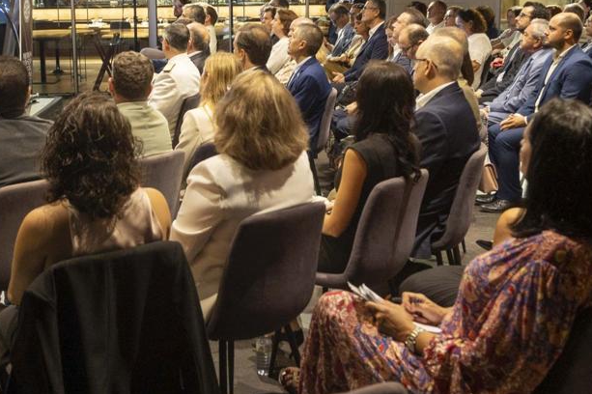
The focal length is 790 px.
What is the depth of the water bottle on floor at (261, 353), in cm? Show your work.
Edge pixels: (265, 335), (264, 377)
Actual size ≈ 16.7 cm
Size in pixels = √((265 - 264)² + (377 - 335)²) = 42 px
Distance from the camera = focal length · actual size / size in pixels = 790 · 16.7 / 42 = 314.1 cm
